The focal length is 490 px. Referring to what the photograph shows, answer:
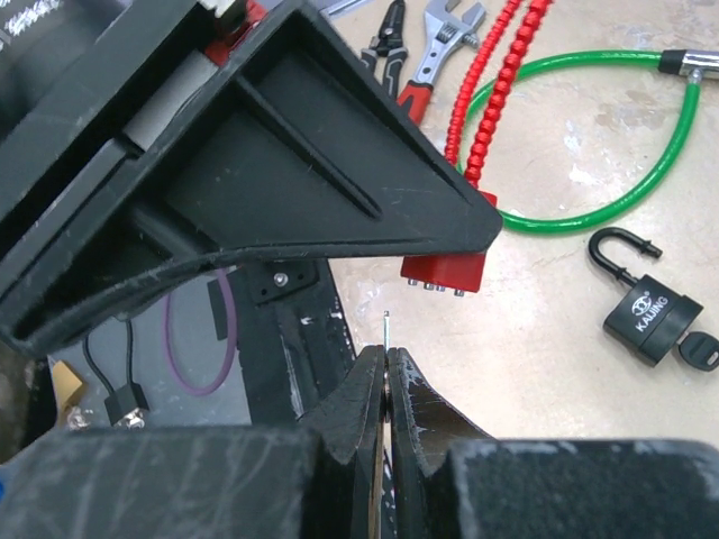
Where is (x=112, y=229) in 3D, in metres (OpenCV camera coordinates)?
(-0.055, -0.009, 0.113)

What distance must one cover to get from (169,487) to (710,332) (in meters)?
0.428

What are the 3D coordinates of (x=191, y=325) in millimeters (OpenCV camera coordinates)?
(-169, 56, 506)

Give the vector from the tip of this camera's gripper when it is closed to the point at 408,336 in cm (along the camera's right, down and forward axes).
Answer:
(3.5, 3.1, 28.5)

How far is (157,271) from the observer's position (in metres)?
0.112

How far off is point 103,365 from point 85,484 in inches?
21.79

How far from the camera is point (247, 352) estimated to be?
1.552 feet

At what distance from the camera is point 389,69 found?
1.738 ft

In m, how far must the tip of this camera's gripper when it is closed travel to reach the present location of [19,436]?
0.113

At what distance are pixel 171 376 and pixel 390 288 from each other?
0.770ft

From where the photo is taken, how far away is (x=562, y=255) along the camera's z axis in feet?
1.345

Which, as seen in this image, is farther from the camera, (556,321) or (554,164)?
(554,164)

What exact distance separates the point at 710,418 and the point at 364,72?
0.369 metres

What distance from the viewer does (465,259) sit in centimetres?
14.1

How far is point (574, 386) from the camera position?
1.223ft

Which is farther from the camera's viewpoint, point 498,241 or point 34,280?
point 498,241

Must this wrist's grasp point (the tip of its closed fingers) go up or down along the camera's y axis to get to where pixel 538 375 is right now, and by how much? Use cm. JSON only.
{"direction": "down", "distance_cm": 5.8}

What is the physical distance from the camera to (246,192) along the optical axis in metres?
0.126

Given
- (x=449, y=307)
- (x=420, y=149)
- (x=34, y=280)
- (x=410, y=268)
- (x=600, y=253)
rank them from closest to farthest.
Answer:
1. (x=34, y=280)
2. (x=420, y=149)
3. (x=410, y=268)
4. (x=600, y=253)
5. (x=449, y=307)

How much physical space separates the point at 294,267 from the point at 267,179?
1.177 feet

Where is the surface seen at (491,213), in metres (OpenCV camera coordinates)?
(0.037, -0.016, 0.136)

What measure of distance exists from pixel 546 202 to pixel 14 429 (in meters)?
0.405

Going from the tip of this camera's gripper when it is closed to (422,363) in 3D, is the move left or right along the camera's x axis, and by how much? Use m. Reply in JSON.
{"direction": "right", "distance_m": 0.047}

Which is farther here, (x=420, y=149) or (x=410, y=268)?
(x=410, y=268)

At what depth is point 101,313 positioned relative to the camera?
4.41 inches

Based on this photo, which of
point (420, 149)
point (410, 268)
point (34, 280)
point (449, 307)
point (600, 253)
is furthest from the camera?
point (449, 307)

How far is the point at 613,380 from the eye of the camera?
14.37 inches
